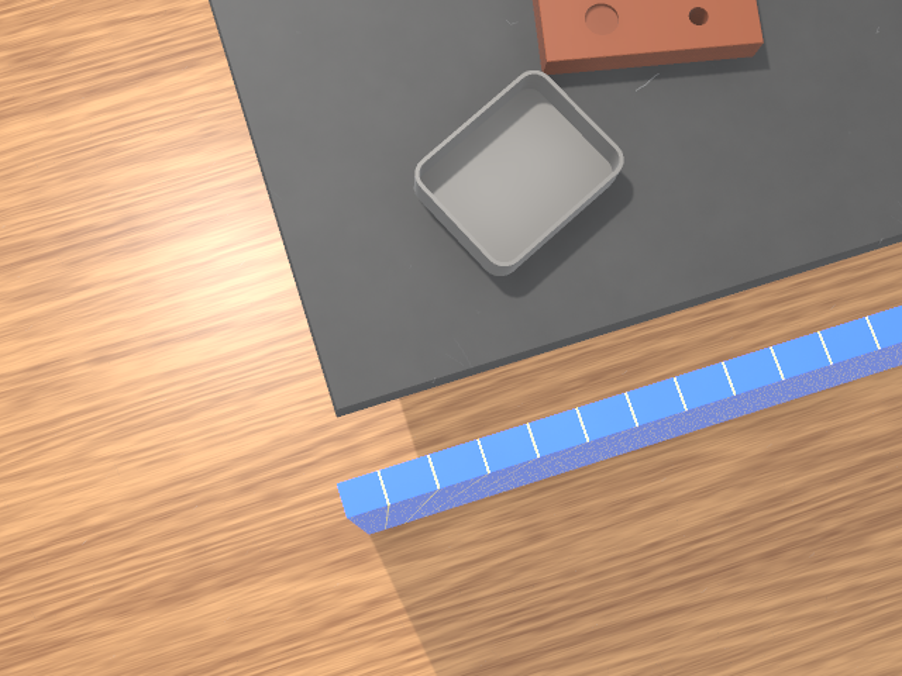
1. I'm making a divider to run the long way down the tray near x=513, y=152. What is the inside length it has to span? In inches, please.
5 inches
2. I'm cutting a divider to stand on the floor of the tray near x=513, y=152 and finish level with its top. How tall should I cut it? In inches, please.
1 inch
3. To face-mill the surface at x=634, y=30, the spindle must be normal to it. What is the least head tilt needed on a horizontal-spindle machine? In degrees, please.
90 degrees
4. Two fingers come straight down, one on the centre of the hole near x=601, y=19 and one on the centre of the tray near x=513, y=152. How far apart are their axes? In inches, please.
5 inches
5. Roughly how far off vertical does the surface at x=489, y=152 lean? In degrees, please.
90 degrees
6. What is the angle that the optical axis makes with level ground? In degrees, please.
78 degrees
